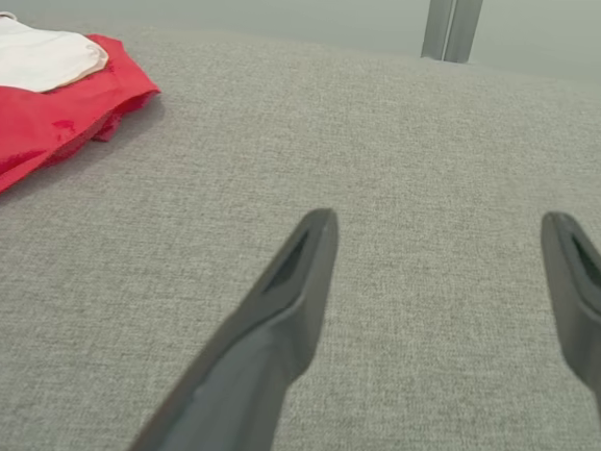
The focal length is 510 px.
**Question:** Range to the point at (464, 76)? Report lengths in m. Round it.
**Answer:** 0.39 meters

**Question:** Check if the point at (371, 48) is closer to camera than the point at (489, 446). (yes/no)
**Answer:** no

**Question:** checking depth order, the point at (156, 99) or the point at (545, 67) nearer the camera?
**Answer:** the point at (156, 99)

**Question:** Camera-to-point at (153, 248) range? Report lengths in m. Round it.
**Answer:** 0.23 meters

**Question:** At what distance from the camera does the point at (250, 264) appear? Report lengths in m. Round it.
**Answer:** 0.22 meters

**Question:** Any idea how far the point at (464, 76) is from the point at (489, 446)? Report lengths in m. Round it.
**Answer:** 0.31 meters

